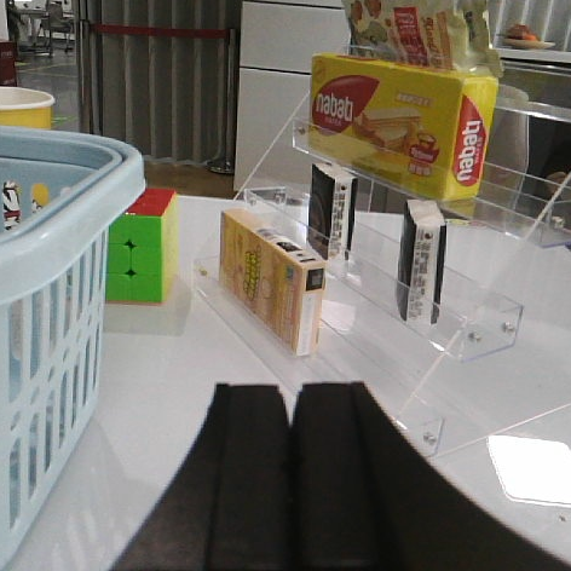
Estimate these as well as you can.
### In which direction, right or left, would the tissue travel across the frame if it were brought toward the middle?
Left.

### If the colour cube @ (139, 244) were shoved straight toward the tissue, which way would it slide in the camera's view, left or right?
Right.

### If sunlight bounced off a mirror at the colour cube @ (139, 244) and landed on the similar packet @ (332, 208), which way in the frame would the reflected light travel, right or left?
Right.

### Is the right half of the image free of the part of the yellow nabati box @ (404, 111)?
No.

